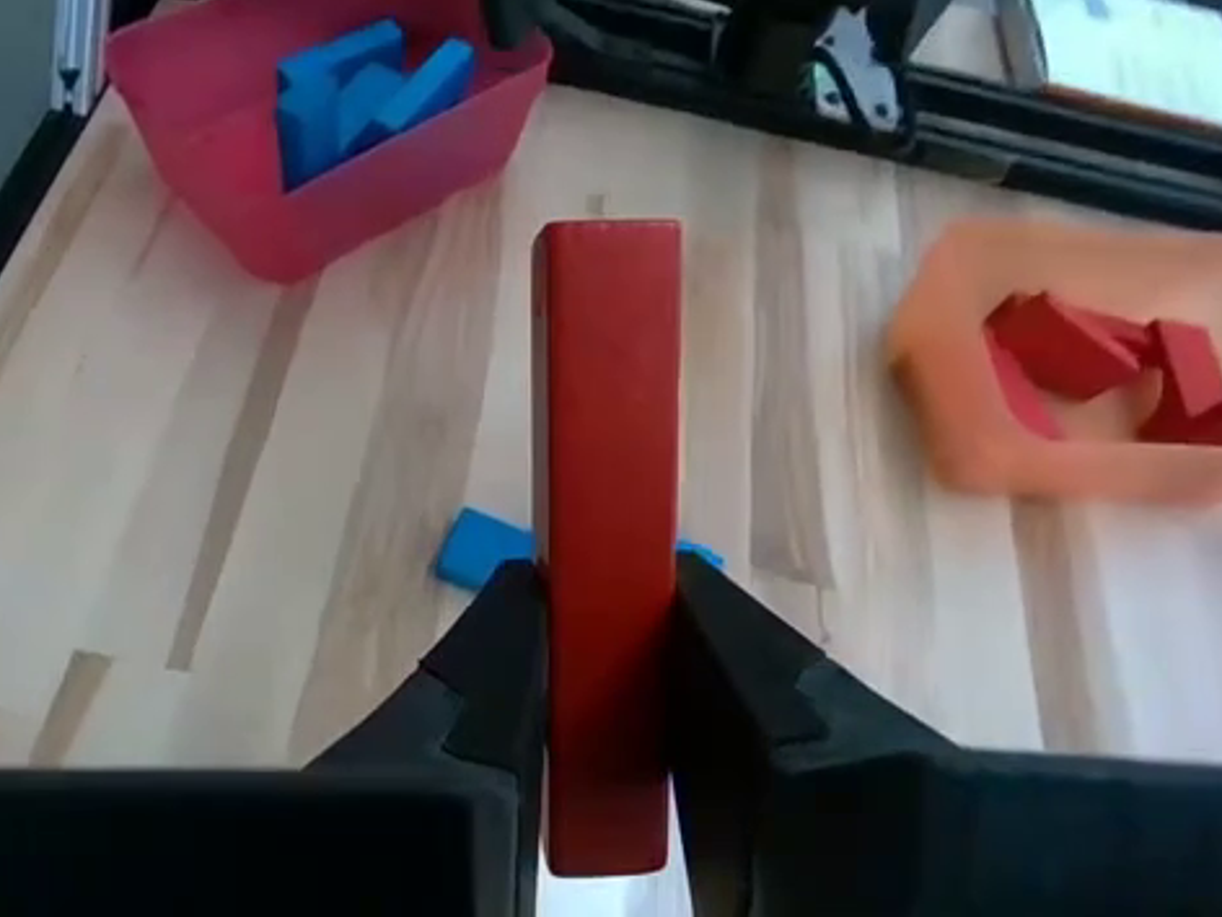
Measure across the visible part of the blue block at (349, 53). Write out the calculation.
True size ≈ 7.1 cm
Edges: (279, 68), (403, 42)
Size in pixels = √((403 - 279)² + (68 - 42)²) = 127 px
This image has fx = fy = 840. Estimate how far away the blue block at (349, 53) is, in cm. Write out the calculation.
Depth = focal length · true size / size in pixels = 840 · 7.1 / 127 = 47.0 cm
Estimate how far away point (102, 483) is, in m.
0.347
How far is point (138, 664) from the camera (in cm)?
31.7
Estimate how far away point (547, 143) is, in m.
0.480
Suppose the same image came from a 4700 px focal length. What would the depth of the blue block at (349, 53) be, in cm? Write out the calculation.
Depth = focal length · true size / size in pixels = 4700 · 7.1 / 127 = 262.8 cm
